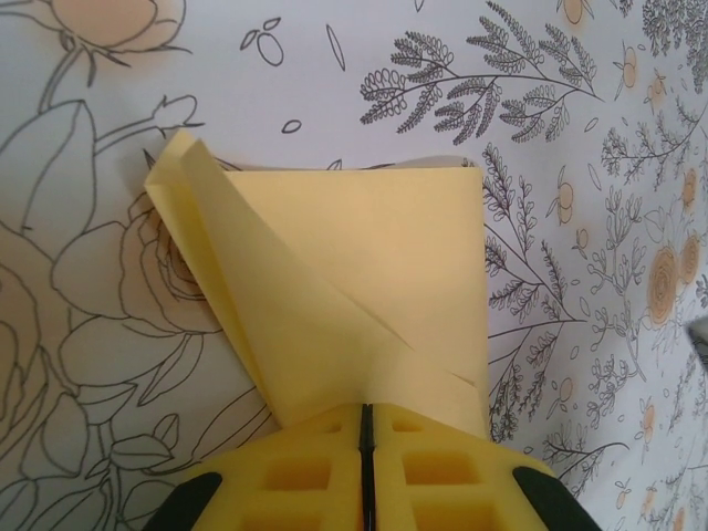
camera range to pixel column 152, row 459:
7.0 cm
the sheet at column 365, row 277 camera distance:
9.2 cm
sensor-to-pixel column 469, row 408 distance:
11.7 cm
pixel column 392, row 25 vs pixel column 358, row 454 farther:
Pixel column 392, row 25
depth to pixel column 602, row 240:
16.3 cm
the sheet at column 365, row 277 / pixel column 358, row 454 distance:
3.6 cm
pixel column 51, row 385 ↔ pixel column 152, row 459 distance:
2.0 cm
